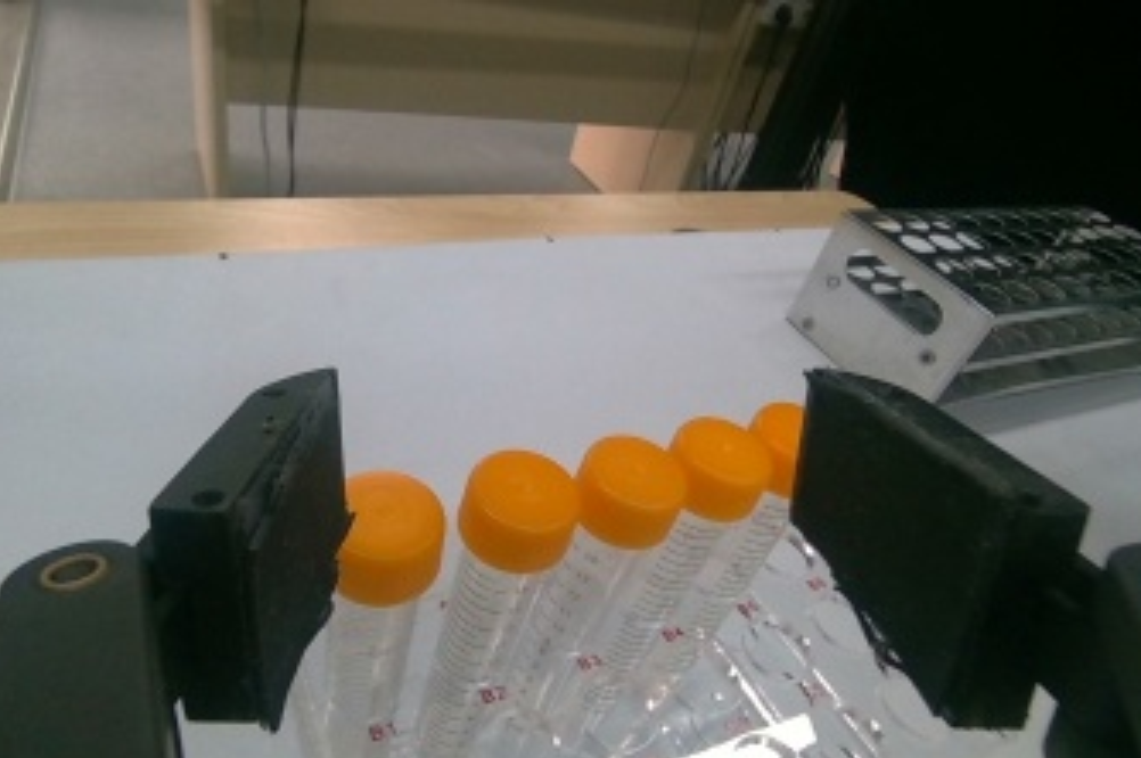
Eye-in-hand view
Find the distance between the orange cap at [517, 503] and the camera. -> 13.0 cm
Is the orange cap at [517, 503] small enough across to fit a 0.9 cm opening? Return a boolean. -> False
